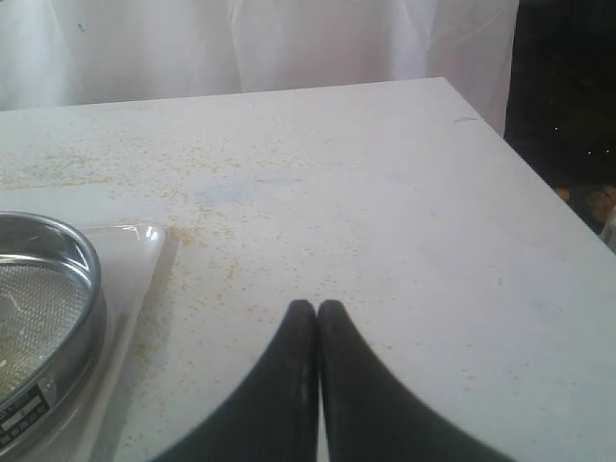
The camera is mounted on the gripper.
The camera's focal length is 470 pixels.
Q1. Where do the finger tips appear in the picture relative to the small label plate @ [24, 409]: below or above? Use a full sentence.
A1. In the picture, the finger tips are above the small label plate @ [24, 409].

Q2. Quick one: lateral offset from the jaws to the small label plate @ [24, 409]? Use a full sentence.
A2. Taken left-right from the claw, the small label plate @ [24, 409] is located 0.144 metres left.

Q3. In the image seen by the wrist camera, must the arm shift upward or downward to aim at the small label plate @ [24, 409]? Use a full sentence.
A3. As shown by the wrist cam, the gripper reaches the small label plate @ [24, 409] in aim by moving down.

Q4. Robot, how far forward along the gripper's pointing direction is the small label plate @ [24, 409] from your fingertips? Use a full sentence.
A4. Measured along the approach axis, the fingertips are short of the small label plate @ [24, 409] by 0.093 metres.

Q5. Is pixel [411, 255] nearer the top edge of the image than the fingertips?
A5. Yes.

